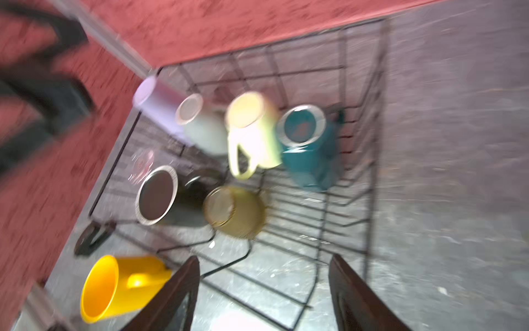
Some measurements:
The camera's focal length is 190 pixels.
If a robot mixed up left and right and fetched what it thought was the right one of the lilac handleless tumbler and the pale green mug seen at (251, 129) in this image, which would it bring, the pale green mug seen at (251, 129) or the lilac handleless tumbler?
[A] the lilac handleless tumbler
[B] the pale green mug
A
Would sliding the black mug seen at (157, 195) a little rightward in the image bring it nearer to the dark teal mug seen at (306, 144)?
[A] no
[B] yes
B
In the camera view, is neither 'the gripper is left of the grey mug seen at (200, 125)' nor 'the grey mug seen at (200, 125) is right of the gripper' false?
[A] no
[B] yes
A
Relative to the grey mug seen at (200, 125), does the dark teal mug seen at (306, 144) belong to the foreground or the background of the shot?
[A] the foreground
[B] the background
A
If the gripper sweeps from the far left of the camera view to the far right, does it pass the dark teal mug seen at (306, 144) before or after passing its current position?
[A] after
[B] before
A
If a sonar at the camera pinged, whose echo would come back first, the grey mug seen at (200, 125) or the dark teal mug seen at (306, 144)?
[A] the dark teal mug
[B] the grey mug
A
